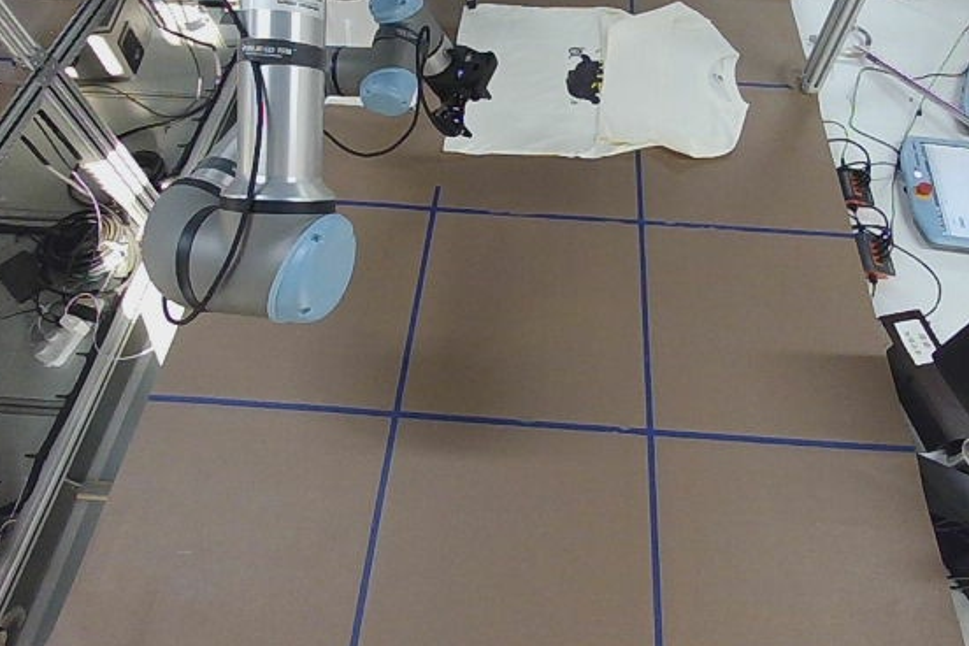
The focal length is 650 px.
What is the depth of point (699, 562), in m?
0.90
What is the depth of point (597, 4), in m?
1.63
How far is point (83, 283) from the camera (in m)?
1.95
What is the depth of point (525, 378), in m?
1.06
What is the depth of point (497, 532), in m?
0.92
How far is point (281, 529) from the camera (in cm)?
92.5
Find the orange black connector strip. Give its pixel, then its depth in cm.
(873, 239), 128.8 cm
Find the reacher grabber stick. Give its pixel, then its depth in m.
(857, 50), 1.664 m
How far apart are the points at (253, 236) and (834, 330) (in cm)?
94.3
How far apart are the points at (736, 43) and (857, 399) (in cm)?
88.3
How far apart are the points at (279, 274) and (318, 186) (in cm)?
10.2
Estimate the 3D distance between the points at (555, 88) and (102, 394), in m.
1.52
